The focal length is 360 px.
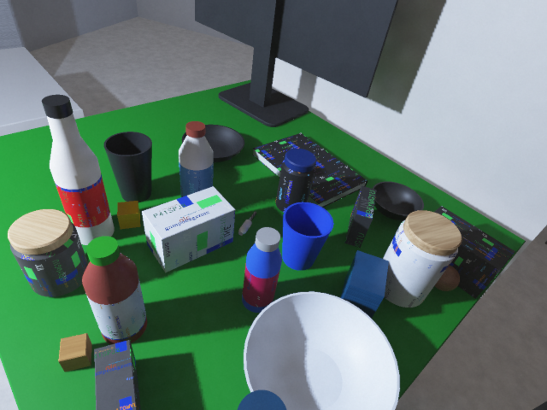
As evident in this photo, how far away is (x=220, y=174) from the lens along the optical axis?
2.431 ft

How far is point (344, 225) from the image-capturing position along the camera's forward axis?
673 millimetres

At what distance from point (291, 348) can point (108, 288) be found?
243mm

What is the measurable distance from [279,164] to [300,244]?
0.921 feet

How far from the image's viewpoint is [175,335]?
1.548 ft

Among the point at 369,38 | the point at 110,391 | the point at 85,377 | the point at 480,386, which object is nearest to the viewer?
the point at 110,391

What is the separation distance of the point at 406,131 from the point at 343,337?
598 millimetres

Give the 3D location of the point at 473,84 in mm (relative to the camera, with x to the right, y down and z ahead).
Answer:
(415, -249, 739)

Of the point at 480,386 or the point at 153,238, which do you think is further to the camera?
the point at 480,386

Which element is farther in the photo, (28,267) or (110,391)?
(28,267)

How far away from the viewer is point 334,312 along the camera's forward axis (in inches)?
19.12

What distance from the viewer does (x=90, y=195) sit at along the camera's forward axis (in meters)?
0.51

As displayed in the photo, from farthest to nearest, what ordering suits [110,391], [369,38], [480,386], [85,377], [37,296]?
[480,386] → [369,38] → [37,296] → [85,377] → [110,391]

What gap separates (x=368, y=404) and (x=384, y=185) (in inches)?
17.34

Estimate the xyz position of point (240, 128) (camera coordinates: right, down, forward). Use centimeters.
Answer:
(-8.2, -19.1, 89.0)

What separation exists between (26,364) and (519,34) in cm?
92.4

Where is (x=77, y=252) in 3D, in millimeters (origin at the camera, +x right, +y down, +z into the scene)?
(-261, 63, 474)

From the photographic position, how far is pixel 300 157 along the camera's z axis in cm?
61.6

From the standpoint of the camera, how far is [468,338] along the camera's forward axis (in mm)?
1544

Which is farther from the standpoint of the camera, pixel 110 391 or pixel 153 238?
pixel 153 238

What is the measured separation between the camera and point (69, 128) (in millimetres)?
449

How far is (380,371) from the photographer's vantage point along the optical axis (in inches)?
17.15

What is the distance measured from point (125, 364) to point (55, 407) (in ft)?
0.31
